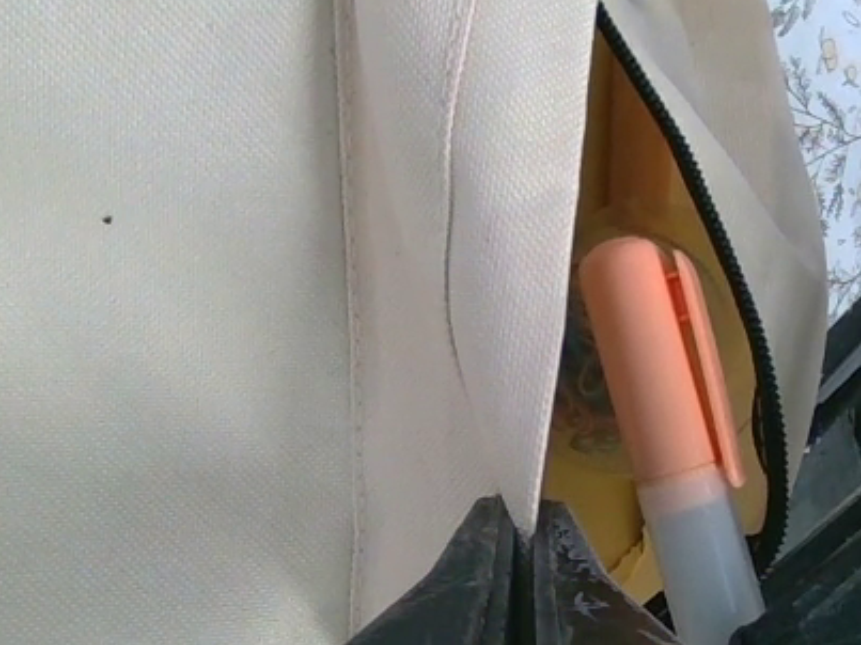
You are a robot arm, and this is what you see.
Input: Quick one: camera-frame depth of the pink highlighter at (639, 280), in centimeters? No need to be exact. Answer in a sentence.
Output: Measured from the camera, the pink highlighter at (639, 280) is 15 centimeters away.
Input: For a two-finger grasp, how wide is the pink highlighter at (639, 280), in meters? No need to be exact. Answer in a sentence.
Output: The width of the pink highlighter at (639, 280) is 0.02 meters.
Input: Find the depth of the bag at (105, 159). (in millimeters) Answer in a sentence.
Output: In camera coordinates, the bag at (105, 159) has a depth of 200 millimeters.
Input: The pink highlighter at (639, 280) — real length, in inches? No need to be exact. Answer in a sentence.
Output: The overall length of the pink highlighter at (639, 280) works out to 3 inches.
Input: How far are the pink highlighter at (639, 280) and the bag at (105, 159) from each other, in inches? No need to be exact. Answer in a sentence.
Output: Between the pink highlighter at (639, 280) and the bag at (105, 159), the distance is 5 inches.
